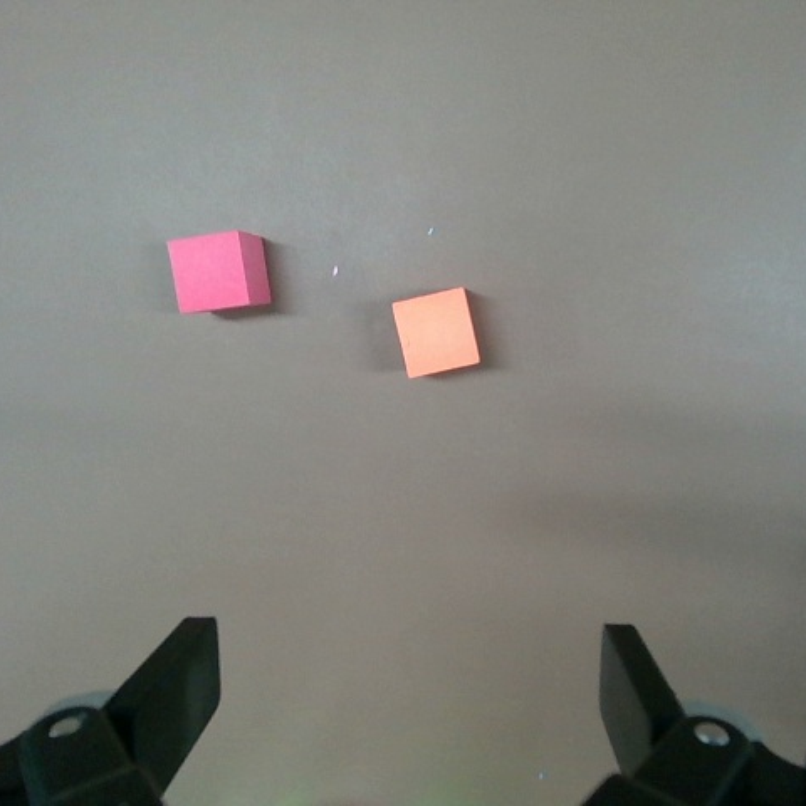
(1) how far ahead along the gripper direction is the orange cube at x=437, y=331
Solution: 365 millimetres
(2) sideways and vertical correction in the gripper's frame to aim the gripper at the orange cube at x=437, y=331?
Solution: 2 millimetres left / 93 millimetres up
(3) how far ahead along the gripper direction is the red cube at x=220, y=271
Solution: 367 millimetres
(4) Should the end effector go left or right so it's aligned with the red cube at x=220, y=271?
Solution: left
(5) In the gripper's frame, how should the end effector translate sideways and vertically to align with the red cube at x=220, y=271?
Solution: 175 millimetres left / 142 millimetres up
